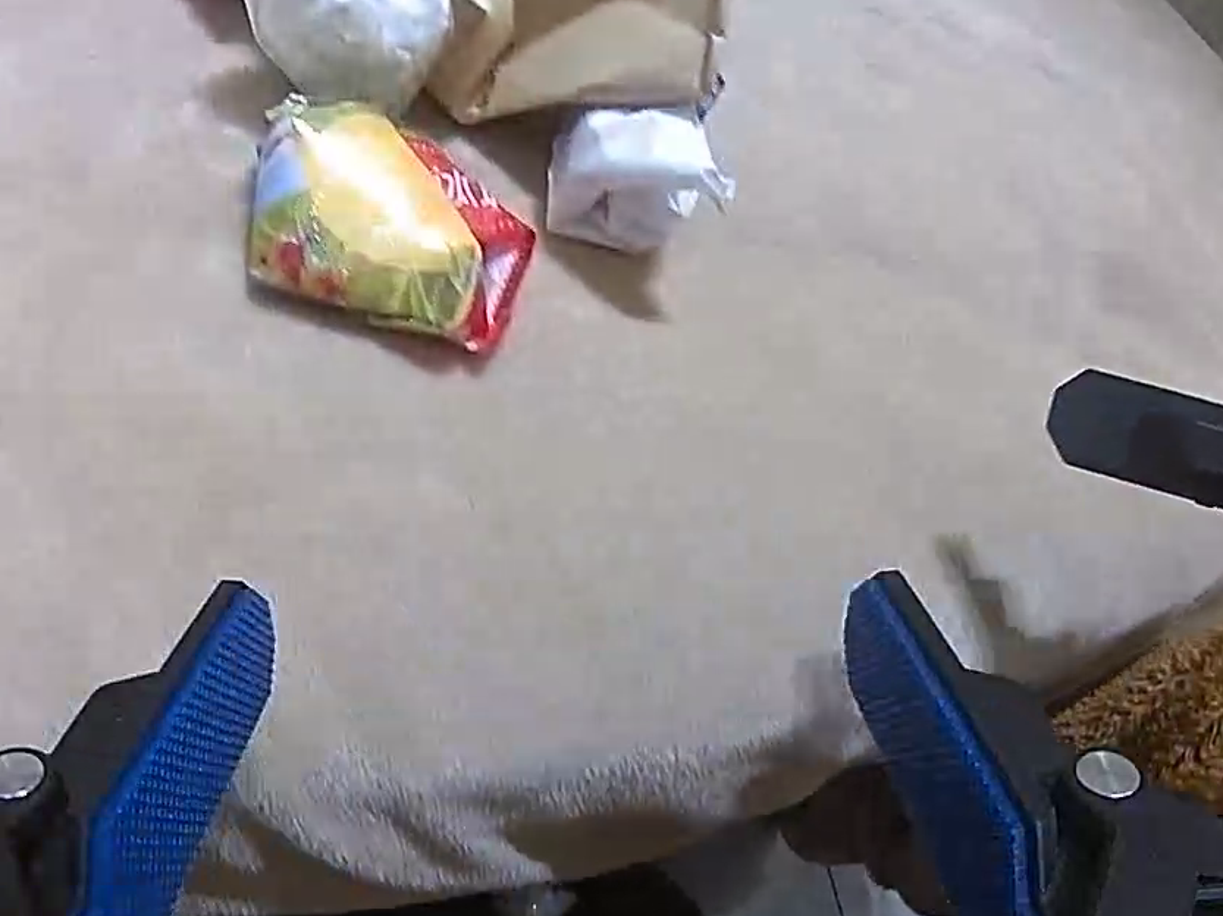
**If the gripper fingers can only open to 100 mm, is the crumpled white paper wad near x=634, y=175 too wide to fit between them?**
No.

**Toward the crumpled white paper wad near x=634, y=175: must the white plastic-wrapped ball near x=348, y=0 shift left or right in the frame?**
Right.

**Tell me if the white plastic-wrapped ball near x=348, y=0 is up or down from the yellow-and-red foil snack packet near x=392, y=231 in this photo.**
Up.

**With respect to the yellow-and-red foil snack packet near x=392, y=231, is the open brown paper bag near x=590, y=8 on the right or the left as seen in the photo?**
Right.

